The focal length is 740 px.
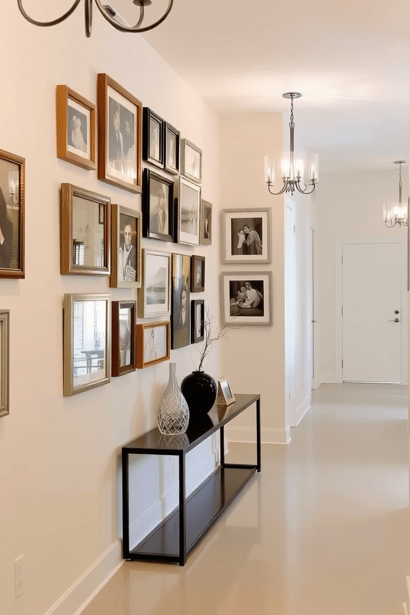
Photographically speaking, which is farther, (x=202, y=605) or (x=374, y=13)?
(x=374, y=13)

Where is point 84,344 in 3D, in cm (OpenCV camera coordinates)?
(-52, 16, 320)

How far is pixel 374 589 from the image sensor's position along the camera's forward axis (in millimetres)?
3367

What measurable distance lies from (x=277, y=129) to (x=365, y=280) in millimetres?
4367

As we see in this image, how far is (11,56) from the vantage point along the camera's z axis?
2.62 meters

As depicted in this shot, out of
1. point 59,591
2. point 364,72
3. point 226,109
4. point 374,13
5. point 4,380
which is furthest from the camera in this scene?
point 226,109

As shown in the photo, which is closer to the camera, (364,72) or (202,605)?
(202,605)

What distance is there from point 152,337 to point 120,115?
1228 millimetres

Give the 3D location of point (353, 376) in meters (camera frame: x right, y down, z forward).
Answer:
(2.03, 0.95, 10.14)

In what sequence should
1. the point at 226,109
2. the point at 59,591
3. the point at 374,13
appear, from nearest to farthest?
the point at 59,591, the point at 374,13, the point at 226,109

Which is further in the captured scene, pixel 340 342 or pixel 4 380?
pixel 340 342

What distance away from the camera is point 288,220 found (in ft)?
22.0

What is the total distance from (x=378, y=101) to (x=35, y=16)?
342 cm

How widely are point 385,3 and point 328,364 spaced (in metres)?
6.98

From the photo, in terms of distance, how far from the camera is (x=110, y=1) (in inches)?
144

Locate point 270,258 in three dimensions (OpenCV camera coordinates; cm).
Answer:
(56, -41, 629)

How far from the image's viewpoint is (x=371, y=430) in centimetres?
699

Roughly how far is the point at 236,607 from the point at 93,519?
74 centimetres

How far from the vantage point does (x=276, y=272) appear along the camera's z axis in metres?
6.33

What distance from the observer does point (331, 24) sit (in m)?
3.97

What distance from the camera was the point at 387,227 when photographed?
9.74 metres

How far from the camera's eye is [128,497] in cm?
369

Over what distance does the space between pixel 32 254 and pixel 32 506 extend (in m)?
0.93
